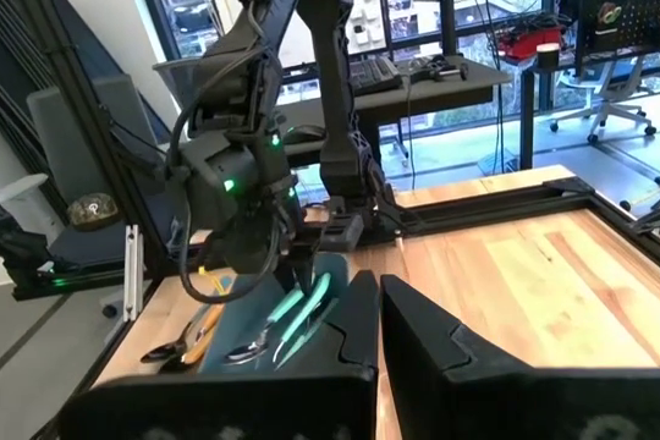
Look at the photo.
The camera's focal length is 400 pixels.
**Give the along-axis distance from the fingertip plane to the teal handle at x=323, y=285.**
0.346m

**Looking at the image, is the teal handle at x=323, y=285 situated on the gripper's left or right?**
left

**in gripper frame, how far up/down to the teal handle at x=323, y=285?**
down by 0.199m

